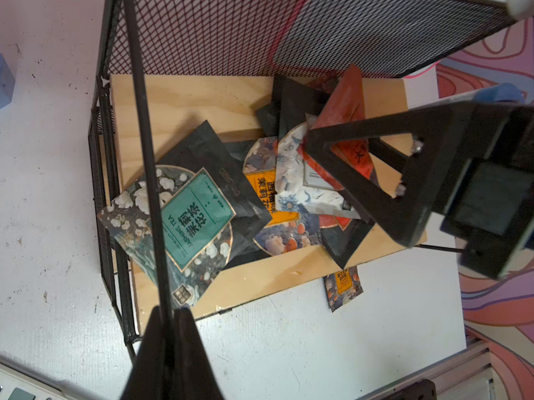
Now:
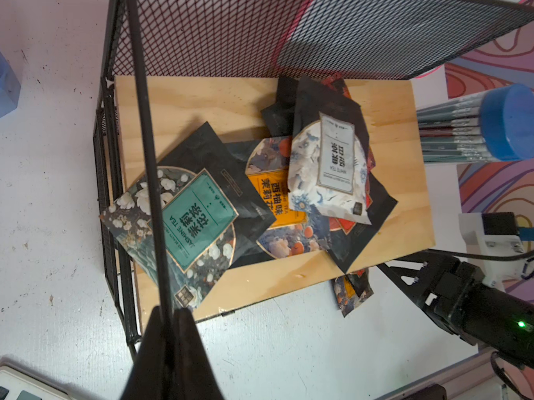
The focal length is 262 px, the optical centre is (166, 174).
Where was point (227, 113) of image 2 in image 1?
[223, 112]
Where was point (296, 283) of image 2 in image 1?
[291, 278]
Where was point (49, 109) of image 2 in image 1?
[44, 104]
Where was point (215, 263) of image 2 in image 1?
[212, 262]
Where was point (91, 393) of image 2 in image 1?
[85, 390]
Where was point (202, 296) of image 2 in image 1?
[199, 294]
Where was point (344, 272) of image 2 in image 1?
[342, 267]
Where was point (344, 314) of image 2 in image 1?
[332, 310]
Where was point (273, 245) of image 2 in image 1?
[268, 242]
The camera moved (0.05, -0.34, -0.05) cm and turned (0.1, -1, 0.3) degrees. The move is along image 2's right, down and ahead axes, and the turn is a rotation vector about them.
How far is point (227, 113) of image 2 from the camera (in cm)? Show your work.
Same point in image 1: (223, 112)
Lens distortion: small
With the camera's turn undone = (223, 112) rotated by (-0.1, 1, -0.3) degrees = (227, 112)
Shift in y = 112 - 113 = -1 px, too small to triangulate
Estimated depth ≈ 18.3 cm
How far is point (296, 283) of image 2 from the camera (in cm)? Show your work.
Same point in image 1: (291, 278)
Lens distortion: small, but non-square pixels can throw off triangulation
Estimated depth ≈ 19.4 cm
